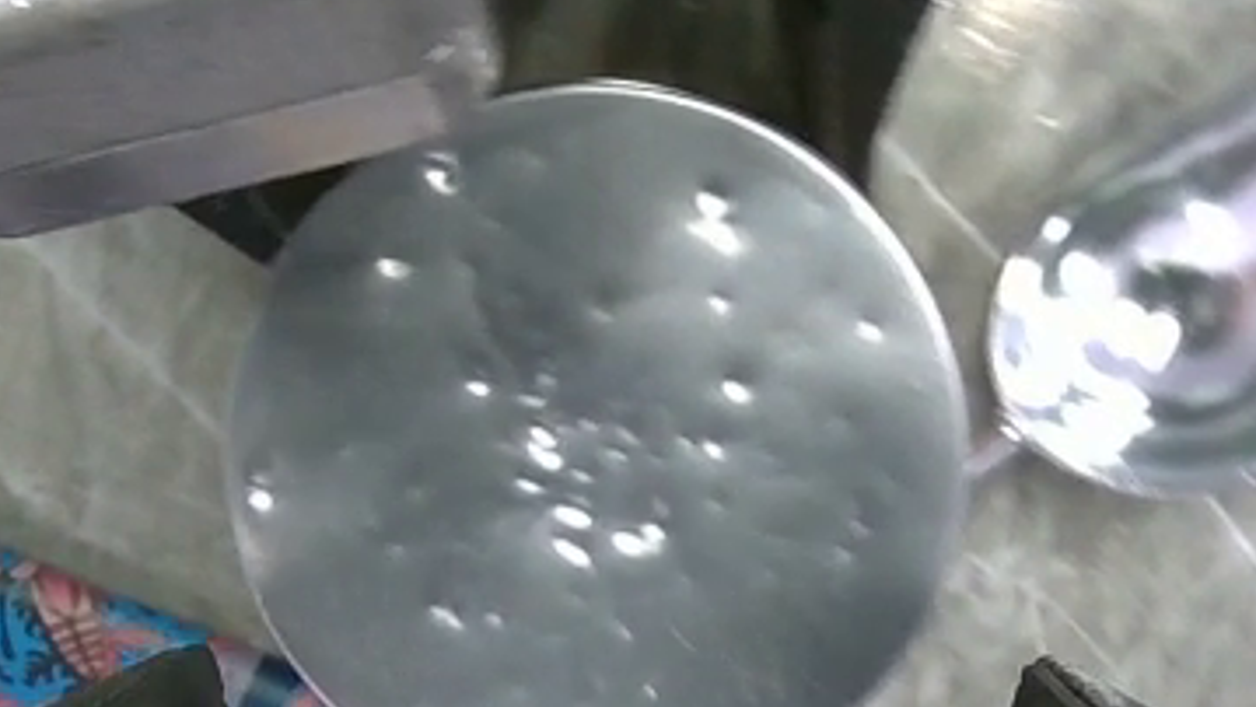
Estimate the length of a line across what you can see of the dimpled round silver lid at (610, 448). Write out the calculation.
Real span ≈ 8.3 cm
Edges: (265, 617), (929, 294)
Apparent span = √((929 − 265)² + (617 − 294)²) = 738 px
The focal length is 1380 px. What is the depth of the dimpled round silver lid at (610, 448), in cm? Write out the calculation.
Depth = focal length × real span ÷ apparent span = 1380 × 8.3 ÷ 738 = 15.5 cm
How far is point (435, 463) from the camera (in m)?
0.154
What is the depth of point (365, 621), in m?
0.158
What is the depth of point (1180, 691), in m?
0.267
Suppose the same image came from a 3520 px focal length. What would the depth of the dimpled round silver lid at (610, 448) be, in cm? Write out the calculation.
Depth = focal length × real span ÷ apparent span = 3520 × 8.3 ÷ 738 = 39.6 cm
